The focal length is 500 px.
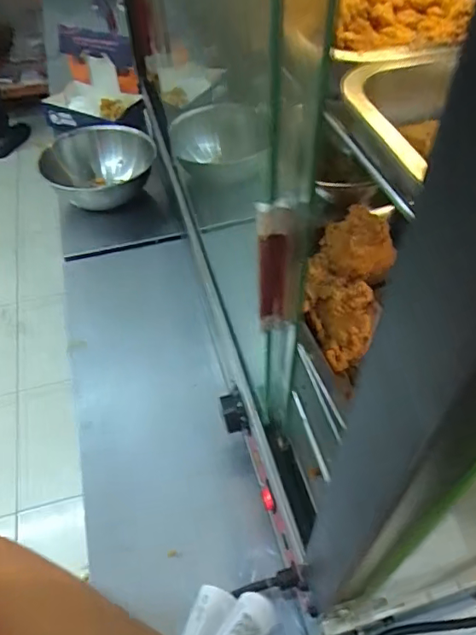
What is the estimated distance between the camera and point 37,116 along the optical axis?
7.994 feet

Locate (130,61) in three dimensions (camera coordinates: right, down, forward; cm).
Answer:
(-22.3, -53.2, 103.5)

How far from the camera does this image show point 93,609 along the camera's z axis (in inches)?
12.28

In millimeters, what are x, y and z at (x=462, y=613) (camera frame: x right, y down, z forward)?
(211, 278, 467)

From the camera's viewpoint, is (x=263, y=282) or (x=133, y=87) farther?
(x=133, y=87)

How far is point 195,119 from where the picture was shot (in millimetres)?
899

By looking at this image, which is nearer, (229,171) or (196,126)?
(229,171)

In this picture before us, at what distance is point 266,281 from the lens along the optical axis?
29.5cm

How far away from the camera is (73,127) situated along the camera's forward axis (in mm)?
973

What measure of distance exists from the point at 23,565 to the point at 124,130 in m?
0.746

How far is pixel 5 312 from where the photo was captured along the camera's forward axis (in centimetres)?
186.2

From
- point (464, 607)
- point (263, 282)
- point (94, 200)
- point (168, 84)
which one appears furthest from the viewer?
point (168, 84)

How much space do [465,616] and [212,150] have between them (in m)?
0.752

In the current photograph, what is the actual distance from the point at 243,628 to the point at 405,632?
187 millimetres

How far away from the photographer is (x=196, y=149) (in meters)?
0.898

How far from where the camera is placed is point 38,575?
304 millimetres

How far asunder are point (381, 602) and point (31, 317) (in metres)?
1.720

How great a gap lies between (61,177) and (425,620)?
0.795 meters

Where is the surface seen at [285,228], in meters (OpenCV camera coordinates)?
(0.025, -0.047, 0.263)

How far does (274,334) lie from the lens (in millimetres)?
357

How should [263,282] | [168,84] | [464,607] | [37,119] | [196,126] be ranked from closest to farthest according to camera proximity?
[263,282], [464,607], [196,126], [168,84], [37,119]

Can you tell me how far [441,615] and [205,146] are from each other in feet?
2.438
